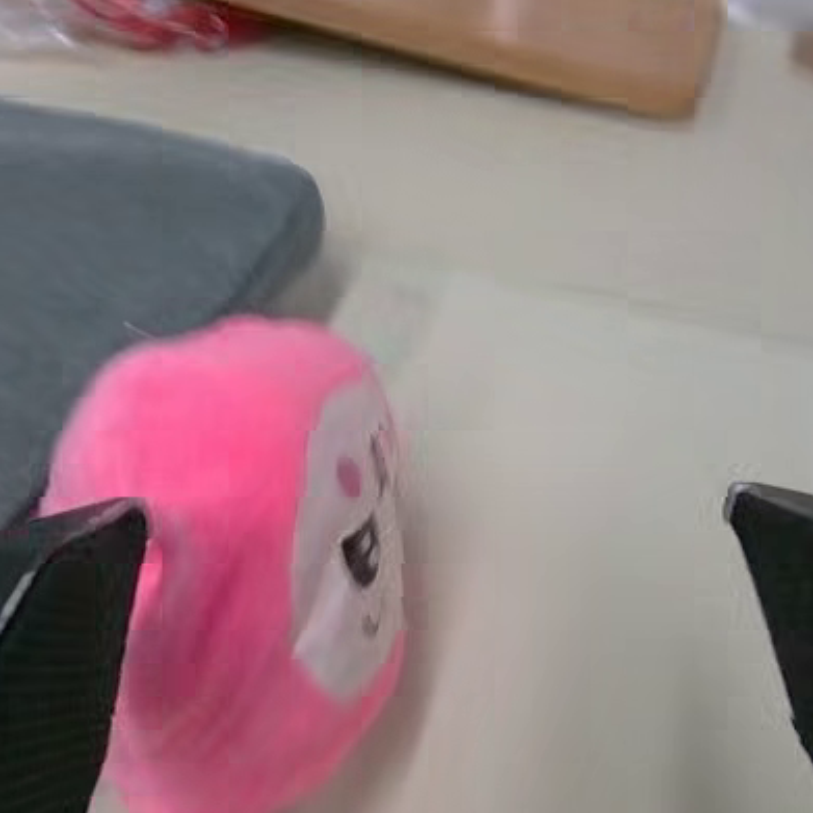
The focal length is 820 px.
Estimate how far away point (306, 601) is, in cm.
11.6
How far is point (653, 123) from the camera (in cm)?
38.7
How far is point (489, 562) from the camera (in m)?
0.186
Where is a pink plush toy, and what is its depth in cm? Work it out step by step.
Pixel: (248, 427)
Edges: (186, 337), (295, 798)
Size in pixels = sqrt((295 - 186)^2 + (798 - 337)^2) = 474 px
Actual size: about 7.3 cm
Depth = focal length * actual size / size in pixels = 820 * 7.3 / 474 = 12.6 cm
